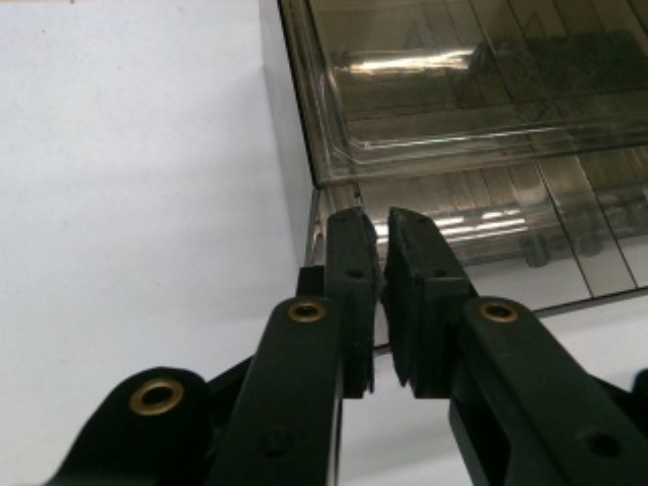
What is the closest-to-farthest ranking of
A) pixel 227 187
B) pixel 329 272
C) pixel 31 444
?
pixel 329 272 → pixel 31 444 → pixel 227 187

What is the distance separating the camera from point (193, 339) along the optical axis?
7.31 inches

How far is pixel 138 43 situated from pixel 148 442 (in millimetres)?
241

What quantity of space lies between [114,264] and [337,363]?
160 millimetres

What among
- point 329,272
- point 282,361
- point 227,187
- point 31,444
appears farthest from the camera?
point 227,187

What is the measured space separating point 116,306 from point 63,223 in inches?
1.82

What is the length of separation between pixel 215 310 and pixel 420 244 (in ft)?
0.406

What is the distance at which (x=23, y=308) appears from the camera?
185 millimetres

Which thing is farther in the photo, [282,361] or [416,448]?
[416,448]

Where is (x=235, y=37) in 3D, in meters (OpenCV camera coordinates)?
(-0.049, -0.114, 0.246)

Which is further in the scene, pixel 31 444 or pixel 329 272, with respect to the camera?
pixel 31 444

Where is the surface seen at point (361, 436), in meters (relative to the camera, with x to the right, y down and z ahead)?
(0.015, 0.079, 0.177)

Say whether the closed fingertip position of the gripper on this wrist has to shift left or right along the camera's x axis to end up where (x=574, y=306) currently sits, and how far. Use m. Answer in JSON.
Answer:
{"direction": "right", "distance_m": 0.102}

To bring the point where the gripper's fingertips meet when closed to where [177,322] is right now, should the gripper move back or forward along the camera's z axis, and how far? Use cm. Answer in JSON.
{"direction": "forward", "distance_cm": 7.5}

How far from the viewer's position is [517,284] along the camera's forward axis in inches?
7.98

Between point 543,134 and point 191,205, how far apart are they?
15.3 centimetres

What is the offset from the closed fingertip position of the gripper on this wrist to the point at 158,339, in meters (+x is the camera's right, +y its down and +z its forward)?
(-0.083, 0.032, 0.072)

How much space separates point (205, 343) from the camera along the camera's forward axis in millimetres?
185

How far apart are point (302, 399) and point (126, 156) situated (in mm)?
193

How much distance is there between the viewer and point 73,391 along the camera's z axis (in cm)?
17.5

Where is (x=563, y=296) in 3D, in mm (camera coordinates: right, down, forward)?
(115, 26, 204)

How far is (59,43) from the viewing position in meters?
0.236

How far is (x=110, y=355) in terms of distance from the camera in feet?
0.594

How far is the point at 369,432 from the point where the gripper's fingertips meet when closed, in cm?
9.6

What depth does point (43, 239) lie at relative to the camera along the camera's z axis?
196mm

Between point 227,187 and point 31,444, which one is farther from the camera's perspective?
point 227,187

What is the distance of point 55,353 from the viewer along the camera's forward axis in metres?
0.180
